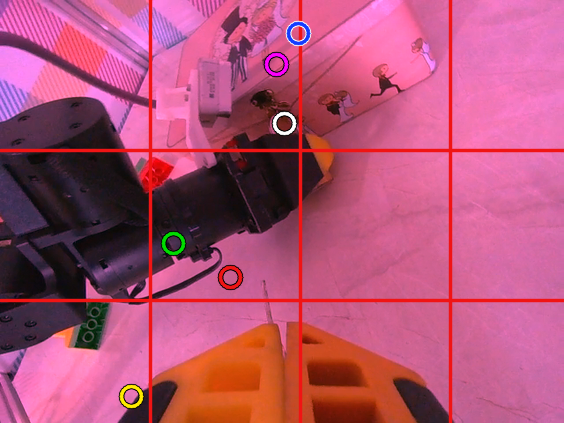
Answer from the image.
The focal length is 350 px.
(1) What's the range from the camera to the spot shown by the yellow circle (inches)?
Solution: About 14.8 inches
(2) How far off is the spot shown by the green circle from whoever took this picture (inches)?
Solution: About 9.0 inches
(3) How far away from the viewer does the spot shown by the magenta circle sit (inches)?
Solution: About 10.5 inches
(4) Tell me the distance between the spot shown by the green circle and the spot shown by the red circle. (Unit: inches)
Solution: About 4.9 inches
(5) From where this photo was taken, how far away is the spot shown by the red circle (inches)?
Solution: About 13.4 inches
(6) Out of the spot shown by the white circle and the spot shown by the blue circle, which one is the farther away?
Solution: The spot shown by the white circle
